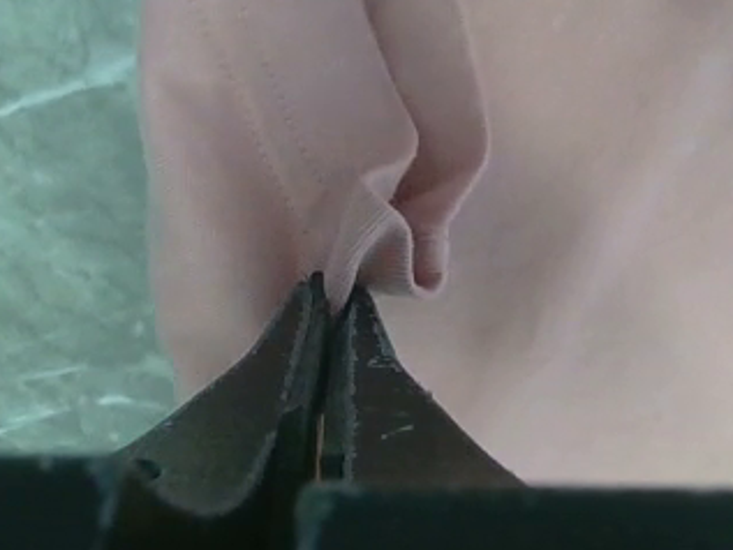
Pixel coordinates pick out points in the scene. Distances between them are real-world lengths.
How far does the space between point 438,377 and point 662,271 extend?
60 mm

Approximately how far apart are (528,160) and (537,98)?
0.049 feet

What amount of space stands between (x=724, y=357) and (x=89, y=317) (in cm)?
15.7

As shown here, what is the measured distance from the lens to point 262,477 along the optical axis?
75 mm

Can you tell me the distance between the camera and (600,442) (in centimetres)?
24.7

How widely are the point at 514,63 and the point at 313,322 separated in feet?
0.272

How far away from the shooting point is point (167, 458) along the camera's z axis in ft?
0.263

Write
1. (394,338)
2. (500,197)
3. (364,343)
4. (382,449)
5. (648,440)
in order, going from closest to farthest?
1. (382,449)
2. (364,343)
3. (500,197)
4. (394,338)
5. (648,440)

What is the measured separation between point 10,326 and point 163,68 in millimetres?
80

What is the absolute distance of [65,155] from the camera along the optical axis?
0.186 metres

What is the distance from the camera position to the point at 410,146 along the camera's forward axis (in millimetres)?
174

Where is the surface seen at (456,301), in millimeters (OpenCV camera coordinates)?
(21, 6, 215)

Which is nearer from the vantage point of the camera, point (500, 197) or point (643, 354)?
point (500, 197)

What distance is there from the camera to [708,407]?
0.242 metres

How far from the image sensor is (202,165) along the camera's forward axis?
0.565ft

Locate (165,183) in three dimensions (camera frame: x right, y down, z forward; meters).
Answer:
(-0.039, -0.018, 0.177)

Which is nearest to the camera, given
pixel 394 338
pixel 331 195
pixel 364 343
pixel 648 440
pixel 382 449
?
pixel 382 449

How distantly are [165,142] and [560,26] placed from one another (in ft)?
0.265

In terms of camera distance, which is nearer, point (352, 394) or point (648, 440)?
point (352, 394)

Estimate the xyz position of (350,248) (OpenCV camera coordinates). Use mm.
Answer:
(-3, -5, 154)

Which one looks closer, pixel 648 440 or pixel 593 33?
pixel 593 33

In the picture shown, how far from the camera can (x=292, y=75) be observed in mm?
166

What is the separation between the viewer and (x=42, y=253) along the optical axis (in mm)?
199
